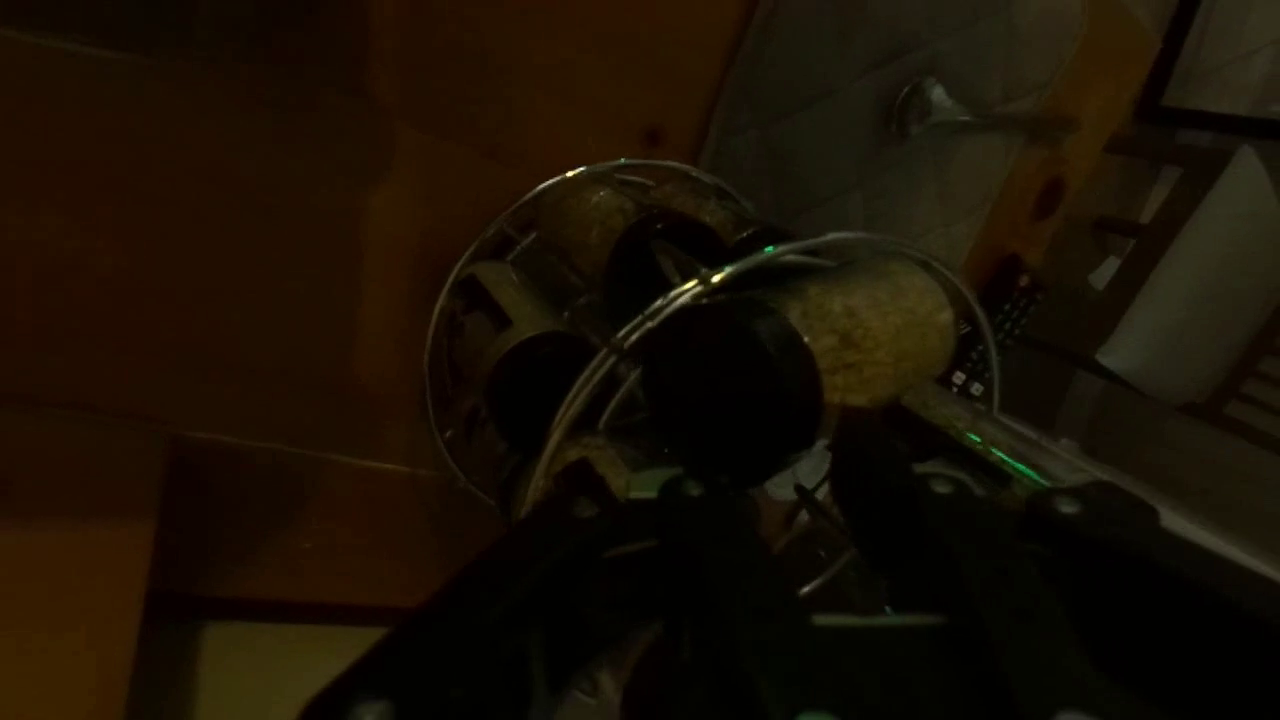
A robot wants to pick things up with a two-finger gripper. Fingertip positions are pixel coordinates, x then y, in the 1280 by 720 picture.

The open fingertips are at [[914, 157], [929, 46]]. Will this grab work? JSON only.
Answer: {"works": true}

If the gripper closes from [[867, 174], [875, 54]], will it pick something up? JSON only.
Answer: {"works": false, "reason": "slips"}

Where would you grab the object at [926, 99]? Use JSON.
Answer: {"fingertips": [[919, 148], [925, 54]]}

